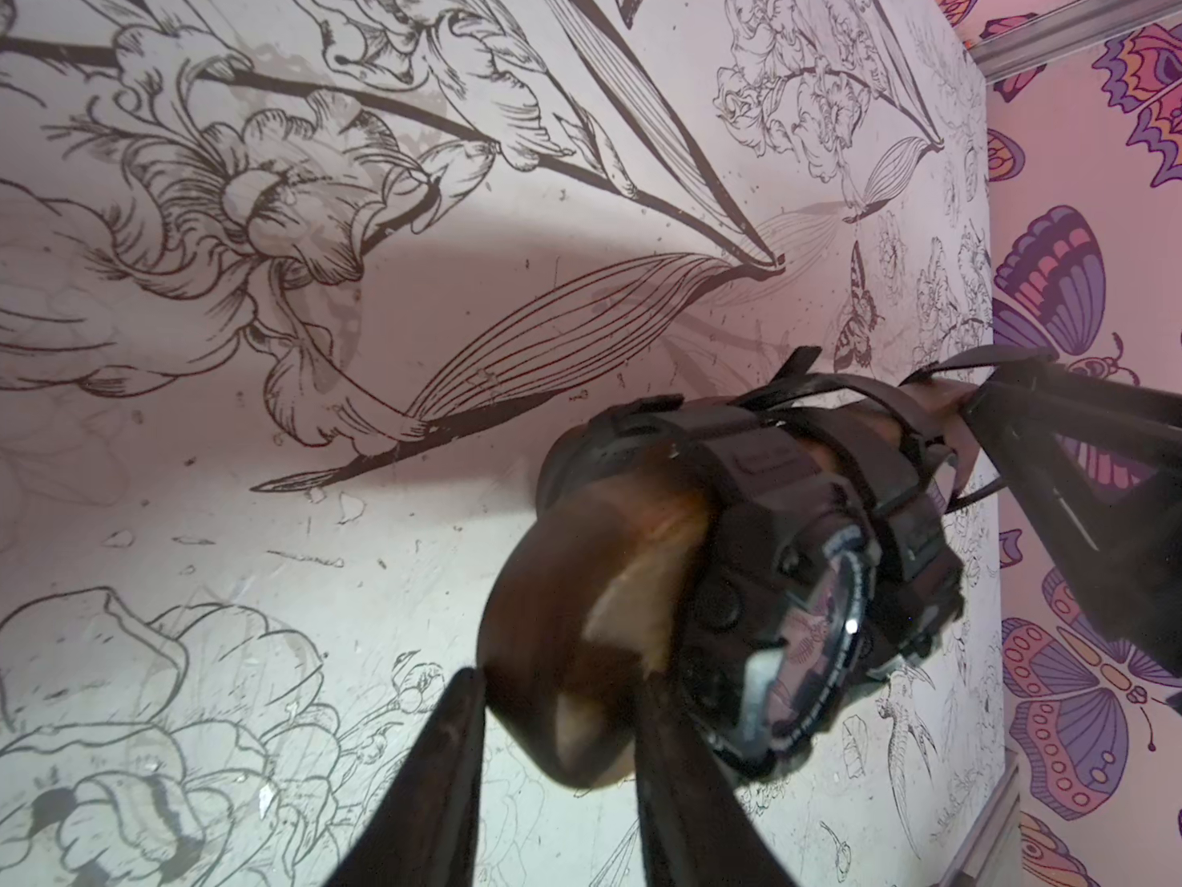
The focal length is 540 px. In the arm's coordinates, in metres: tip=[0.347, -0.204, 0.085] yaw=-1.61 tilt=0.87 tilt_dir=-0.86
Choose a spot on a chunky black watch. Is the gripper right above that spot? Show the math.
Chunky black watch: at (805, 616)
Where the gripper would land: (566, 702)
Offset right in the image ≈ 0.031 m
Offset up in the image ≈ 0.013 m
Image right, in the arm's axes = (cos(yaw), sin(yaw)) = (cos(-1.61), sin(-1.61)) = (-0.039, -0.999)
Image up, in the arm's axes = (-sin(yaw), cos(yaw)) = (0.999, -0.039)
Move = offset right * image right + offset up * image up = 0.031 * (-0.039, -0.999) + 0.013 * (0.999, -0.039) = (0.012, -0.031) m
Goal = tip + move = (0.347, -0.204) + (0.012, -0.031) = (0.359, -0.235) m
Length of the move = sqrt(0.012^2 + (-0.031)^2) = 0.033 m
Lined up (within 0.02 m)? 0.033 >= 0.02, so no
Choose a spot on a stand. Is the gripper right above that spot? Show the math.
Stand: at (573, 640)
Where the gripper would land: (566, 702)
Offset right in the image ≈ -0.009 m
Offset up in the image ≈ 0.014 m
Image right, in the arm's axes = (cos(yaw), sin(yaw)) = (cos(-1.61), sin(-1.61)) = (-0.039, -0.999)
Image up, in the arm's axes = (-sin(yaw), cos(yaw)) = (0.999, -0.039)
Move = offset right * image right + offset up * image up = -0.009 * (-0.039, -0.999) + 0.014 * (0.999, -0.039) = (0.014, 0.008) m
Goal = tip + move = (0.347, -0.204) + (0.014, 0.008) = (0.361, -0.196) m
Length of the move = sqrt(0.014^2 + 0.008^2) = 0.016 m
Lined up (within 0.02 m)? 0.016 < 0.02, so yes
